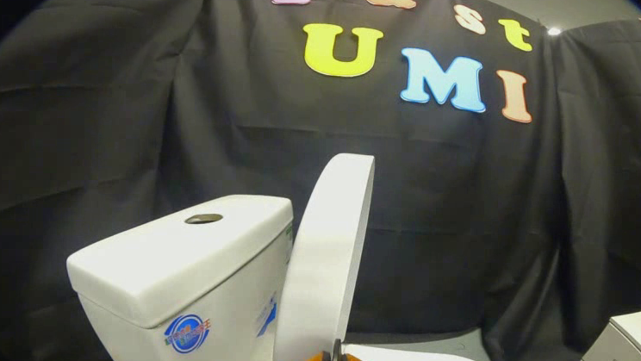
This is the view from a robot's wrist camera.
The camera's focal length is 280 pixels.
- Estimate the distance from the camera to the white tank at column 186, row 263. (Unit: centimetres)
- 19.8 centimeters
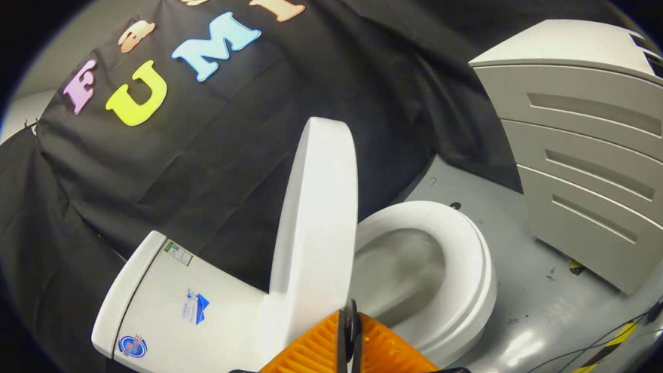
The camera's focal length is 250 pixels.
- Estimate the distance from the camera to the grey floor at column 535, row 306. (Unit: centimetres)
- 39.9 centimeters
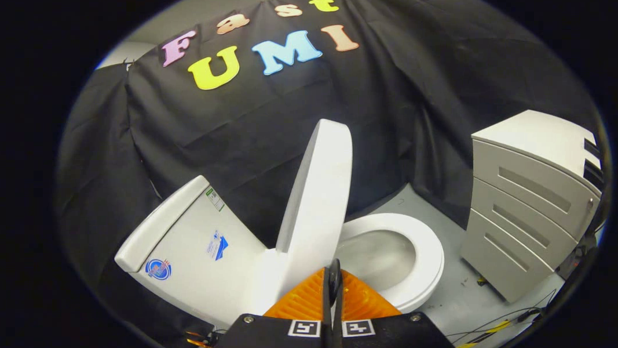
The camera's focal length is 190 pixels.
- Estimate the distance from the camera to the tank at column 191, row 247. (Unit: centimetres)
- 29.9 centimeters
